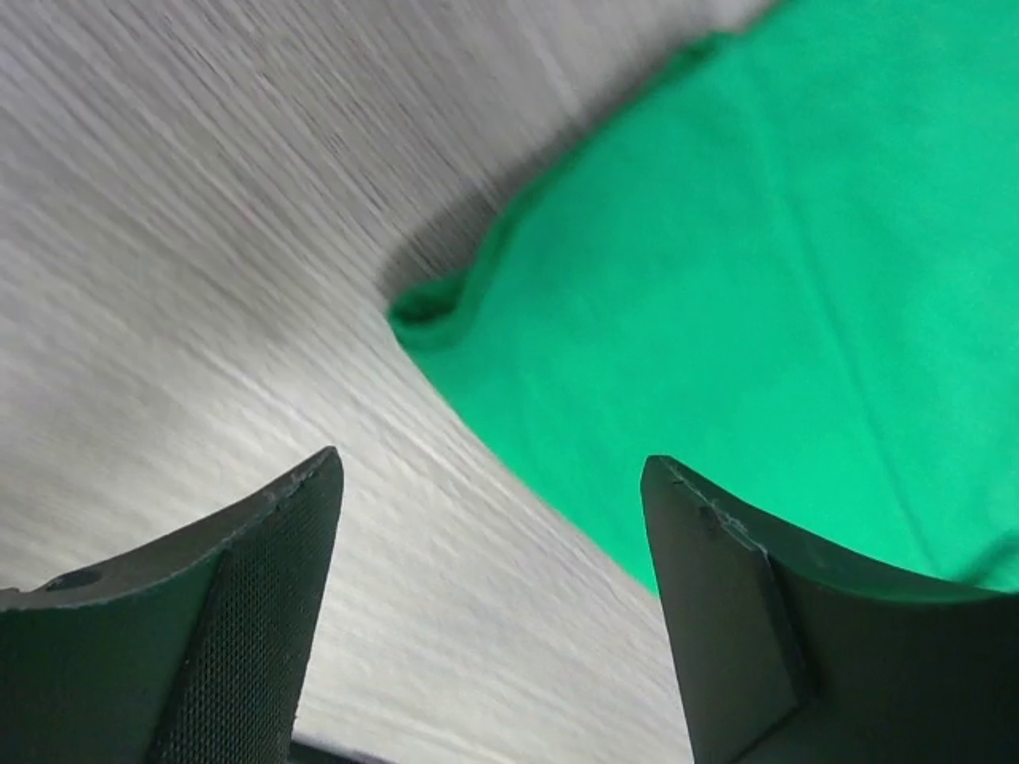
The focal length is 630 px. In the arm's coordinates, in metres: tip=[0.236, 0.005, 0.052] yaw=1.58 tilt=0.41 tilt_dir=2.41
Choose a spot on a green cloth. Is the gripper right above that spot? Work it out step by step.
Green cloth: pixel (758, 285)
Spot straight below the gripper: (455, 367)
Offset right in the picture ≈ 0.102 m
Offset up in the picture ≈ 0.013 m
Picture right, in the arm's axes = (cos(yaw), sin(yaw)) = (cos(1.58), sin(1.58)) = (-0.009, 1.000)
Picture up, in the arm's axes = (-sin(yaw), cos(yaw)) = (-1.000, -0.009)
Move = offset right * picture right + offset up * picture up = 0.102 * (-0.009, 1.000) + 0.013 * (-1.000, -0.009) = (-0.014, 0.102) m
New position = tip + move = (0.236, 0.005) + (-0.014, 0.102) = (0.222, 0.107) m
Distance to move = sqrt((-0.014)^2 + 0.102^2) = 0.103 m
Lined up (within 0.02 m)? 0.103 >= 0.02, so no
